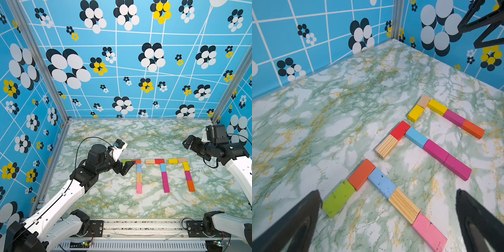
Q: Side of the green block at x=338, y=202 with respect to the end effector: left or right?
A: I'm going with left.
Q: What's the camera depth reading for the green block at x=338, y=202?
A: About 27.4 centimetres.
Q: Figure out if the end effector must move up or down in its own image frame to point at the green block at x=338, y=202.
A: Move the hand down.
